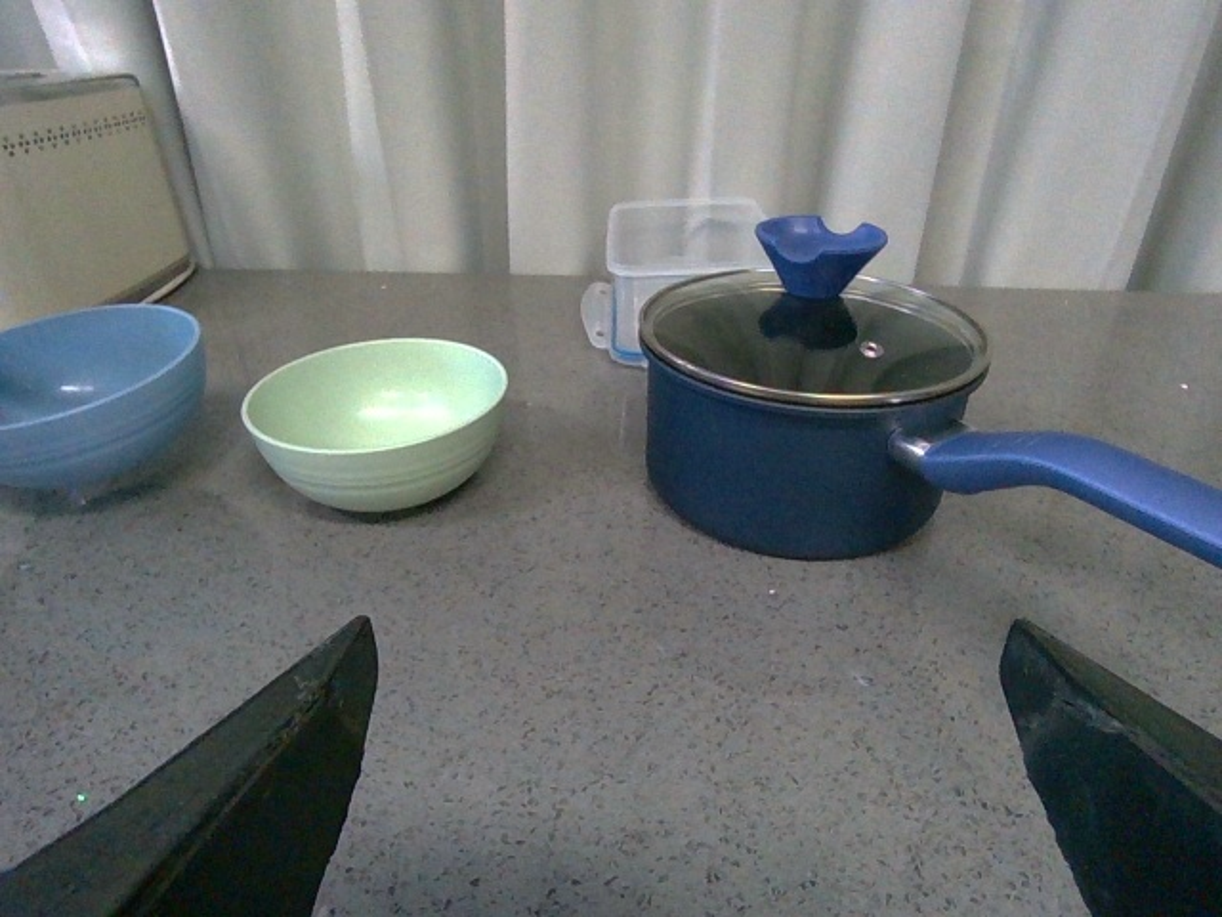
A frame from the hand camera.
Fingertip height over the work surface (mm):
154
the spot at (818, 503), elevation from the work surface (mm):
35
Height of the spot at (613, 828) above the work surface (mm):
0
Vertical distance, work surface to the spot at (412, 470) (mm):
41
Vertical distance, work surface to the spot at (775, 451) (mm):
61
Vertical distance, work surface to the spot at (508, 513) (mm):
0
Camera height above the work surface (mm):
225
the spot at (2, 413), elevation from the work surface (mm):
47
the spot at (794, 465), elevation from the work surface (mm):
55
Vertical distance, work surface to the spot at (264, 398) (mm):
53
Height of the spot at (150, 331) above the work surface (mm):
66
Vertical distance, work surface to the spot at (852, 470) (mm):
54
